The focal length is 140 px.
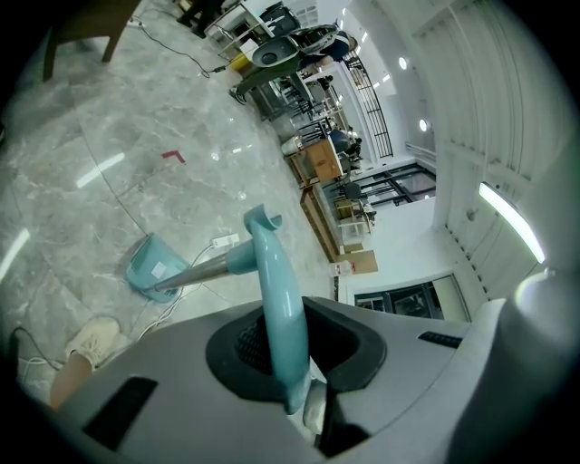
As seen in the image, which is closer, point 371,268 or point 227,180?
point 227,180

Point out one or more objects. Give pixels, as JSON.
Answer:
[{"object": "grey marble floor", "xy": [82, 136]}, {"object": "dustpan", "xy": [154, 265]}]

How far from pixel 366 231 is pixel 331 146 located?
2.219 m

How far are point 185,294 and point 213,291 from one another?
0.158 meters

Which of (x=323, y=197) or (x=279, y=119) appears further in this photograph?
(x=323, y=197)

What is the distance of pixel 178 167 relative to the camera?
59.5 centimetres

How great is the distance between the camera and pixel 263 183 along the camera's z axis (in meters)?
1.320

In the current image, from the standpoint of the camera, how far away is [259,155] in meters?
1.373

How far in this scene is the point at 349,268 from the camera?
2477mm

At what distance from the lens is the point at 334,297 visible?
2.604m

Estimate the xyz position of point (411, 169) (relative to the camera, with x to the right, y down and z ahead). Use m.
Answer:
(5.333, -2.730, 4.550)

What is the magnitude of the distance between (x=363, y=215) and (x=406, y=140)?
495.3 centimetres

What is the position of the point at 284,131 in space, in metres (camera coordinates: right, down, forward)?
(-0.103, -1.624, 1.957)

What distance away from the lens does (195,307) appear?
53.6 cm

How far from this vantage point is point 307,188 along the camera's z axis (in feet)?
7.713

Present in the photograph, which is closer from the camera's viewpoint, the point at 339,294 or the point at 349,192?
the point at 339,294

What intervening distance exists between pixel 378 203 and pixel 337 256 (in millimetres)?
2895

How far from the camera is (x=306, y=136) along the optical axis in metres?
2.221
